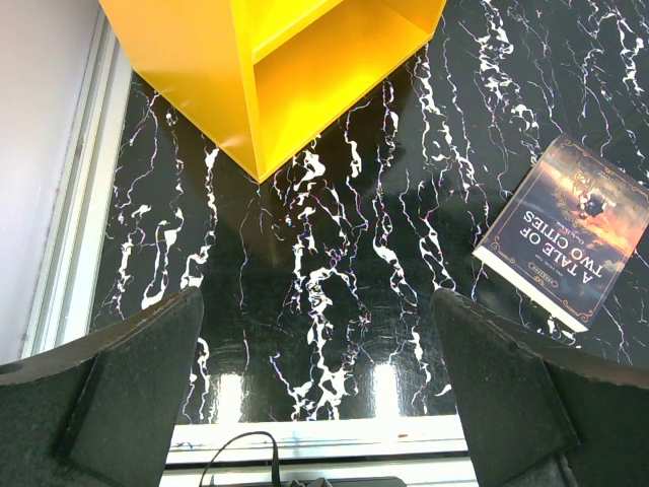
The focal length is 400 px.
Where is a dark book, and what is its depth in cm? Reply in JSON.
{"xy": [562, 240], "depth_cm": 45.3}
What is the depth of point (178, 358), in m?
0.123
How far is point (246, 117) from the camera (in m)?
0.362
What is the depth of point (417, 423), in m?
0.398
